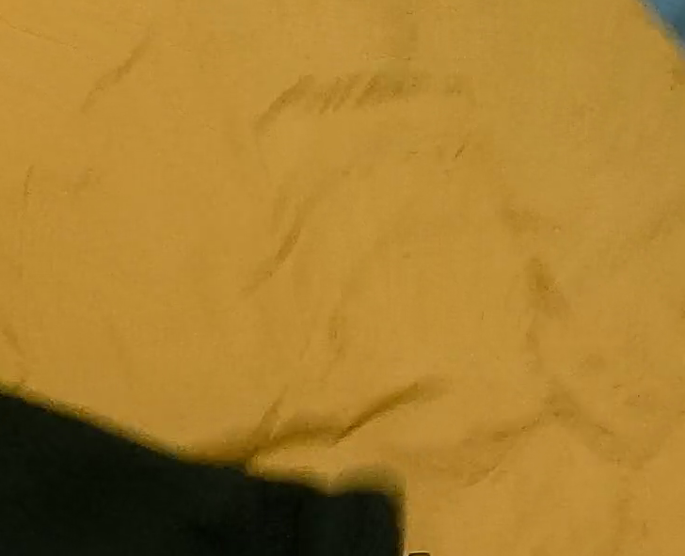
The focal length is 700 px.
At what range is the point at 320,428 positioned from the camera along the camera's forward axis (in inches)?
10.53

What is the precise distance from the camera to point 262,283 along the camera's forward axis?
1.001 feet

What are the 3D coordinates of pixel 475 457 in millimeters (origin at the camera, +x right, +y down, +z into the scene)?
(54, 72, 275)

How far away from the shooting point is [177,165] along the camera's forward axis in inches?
12.99

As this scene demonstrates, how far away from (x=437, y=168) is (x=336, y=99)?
0.070 metres

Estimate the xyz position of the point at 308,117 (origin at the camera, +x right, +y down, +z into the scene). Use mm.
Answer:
(-19, -89, 382)

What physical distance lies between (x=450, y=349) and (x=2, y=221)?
0.204 m

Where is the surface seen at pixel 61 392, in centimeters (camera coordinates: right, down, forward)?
(-10.4, 3.9, 24.4)

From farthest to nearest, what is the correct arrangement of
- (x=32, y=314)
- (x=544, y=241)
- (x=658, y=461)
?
(x=544, y=241)
(x=658, y=461)
(x=32, y=314)

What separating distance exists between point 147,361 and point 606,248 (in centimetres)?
28.1

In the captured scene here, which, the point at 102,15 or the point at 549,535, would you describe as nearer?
the point at 549,535

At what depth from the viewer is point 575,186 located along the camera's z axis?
441 millimetres

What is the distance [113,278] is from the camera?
0.923 ft

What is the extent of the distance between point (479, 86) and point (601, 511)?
11.99 inches

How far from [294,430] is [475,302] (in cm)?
11.9

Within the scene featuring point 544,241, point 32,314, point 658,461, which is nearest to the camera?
point 32,314

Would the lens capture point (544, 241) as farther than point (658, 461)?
Yes

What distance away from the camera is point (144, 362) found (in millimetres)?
264

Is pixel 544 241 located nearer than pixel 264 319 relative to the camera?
No

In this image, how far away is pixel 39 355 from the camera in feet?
0.819

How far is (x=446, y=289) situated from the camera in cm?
33.7

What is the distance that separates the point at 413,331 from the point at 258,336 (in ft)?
0.230

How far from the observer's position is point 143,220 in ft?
0.997
